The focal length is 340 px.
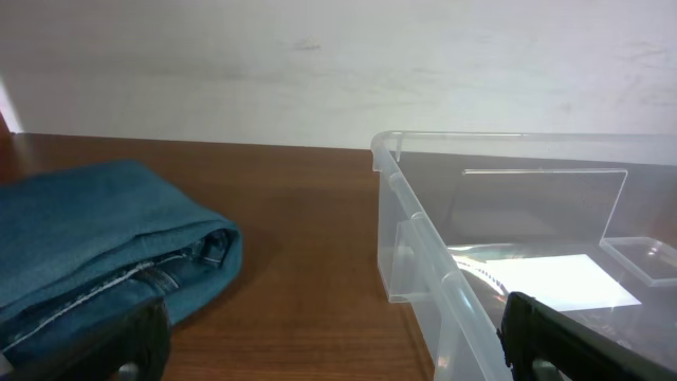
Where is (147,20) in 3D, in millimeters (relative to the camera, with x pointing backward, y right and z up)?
(-532, -300, 267)

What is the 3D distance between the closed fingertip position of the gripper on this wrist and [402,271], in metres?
0.206

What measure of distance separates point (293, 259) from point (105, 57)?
0.484 metres

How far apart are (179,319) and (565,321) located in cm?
28.1

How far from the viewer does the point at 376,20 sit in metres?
0.531

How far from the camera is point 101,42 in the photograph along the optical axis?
21.56 inches

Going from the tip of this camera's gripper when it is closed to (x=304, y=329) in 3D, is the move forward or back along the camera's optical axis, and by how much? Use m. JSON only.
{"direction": "forward", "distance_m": 0.197}

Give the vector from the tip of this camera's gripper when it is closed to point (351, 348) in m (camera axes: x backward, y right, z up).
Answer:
(-0.183, 0.011, -0.094)

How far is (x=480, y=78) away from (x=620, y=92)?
0.247 m

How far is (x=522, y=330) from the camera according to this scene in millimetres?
87

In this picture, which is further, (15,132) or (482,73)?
(15,132)

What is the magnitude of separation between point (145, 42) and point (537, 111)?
670 millimetres

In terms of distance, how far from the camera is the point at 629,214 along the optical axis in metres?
0.401

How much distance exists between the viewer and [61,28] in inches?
21.19

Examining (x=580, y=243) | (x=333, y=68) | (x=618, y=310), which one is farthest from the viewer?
(x=333, y=68)

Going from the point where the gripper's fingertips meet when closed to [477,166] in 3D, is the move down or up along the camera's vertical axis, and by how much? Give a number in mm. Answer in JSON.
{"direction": "up", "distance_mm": 59}

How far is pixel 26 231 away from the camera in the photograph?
0.302 meters

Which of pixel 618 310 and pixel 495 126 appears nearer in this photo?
pixel 618 310

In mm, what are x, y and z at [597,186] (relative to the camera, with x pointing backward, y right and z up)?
(-376, 286, 5)

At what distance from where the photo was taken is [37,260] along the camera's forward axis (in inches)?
10.39

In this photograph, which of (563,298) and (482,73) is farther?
(482,73)

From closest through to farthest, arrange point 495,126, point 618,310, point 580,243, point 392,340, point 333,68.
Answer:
point 392,340 → point 618,310 → point 580,243 → point 333,68 → point 495,126

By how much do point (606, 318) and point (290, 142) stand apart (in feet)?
1.656

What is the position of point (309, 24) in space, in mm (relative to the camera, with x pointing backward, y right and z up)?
(-534, -46, 260)

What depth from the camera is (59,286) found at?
0.247 meters

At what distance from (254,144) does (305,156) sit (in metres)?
0.105

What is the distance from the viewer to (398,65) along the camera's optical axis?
1.845 ft
